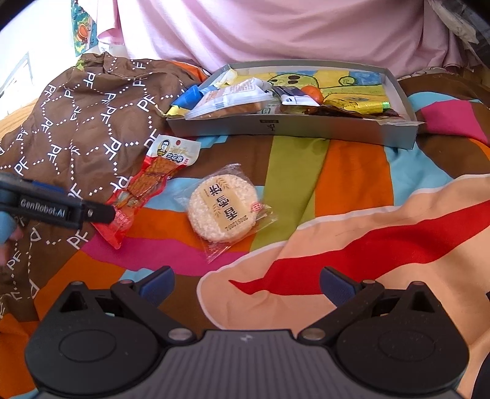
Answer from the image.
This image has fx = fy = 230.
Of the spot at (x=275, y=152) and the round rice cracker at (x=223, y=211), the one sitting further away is the spot at (x=275, y=152).
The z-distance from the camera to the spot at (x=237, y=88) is 252 millimetres.
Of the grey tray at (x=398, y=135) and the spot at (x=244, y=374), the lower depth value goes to the spot at (x=244, y=374).
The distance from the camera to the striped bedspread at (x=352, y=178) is 224 millimetres.
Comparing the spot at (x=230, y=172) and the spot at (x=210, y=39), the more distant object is the spot at (x=210, y=39).
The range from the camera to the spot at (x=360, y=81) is 342 millimetres.
